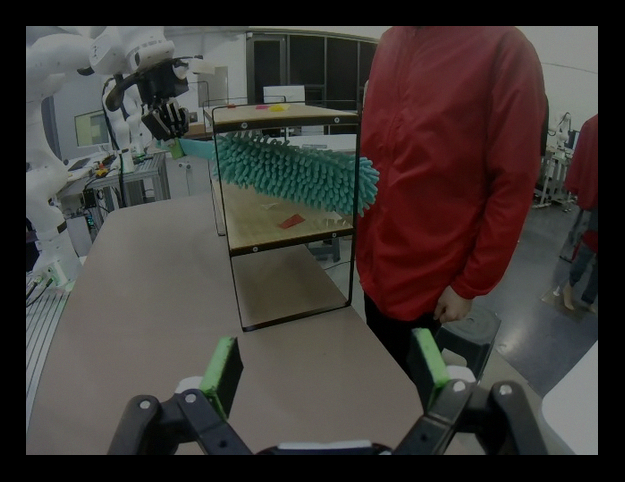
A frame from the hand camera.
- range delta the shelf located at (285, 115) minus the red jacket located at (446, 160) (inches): -3.7
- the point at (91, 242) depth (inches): 89.2
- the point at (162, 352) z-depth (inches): 19.0
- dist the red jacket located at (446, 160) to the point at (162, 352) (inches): 22.8
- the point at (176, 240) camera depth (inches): 33.3
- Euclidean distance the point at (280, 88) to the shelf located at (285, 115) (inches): 225.8
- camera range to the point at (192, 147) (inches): 21.7
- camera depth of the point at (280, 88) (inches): 212.9
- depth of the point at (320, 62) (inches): 257.9
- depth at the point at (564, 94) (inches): 150.3
